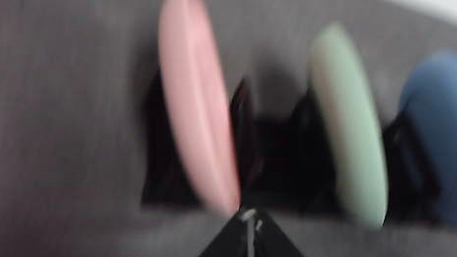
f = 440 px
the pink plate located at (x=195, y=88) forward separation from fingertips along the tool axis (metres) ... 0.157
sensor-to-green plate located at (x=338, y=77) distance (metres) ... 0.359
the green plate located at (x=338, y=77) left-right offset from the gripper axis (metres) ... right by 0.069
